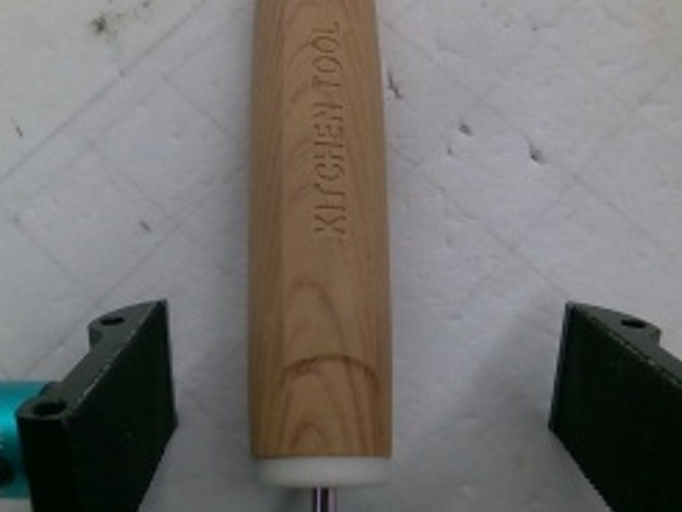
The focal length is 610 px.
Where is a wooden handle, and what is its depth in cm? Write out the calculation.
Pixel: (321, 324)
Endpoints: (251, 219), (385, 219)
Size in pixels = 385 − 251 = 134 px
Real size ≈ 2.1 cm
Depth = focal length × real size ÷ size in pixels = 610 × 2.1 ÷ 134 = 9.6 cm
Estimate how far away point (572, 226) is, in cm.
11.4
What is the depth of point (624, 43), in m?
0.12
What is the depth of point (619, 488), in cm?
7.9
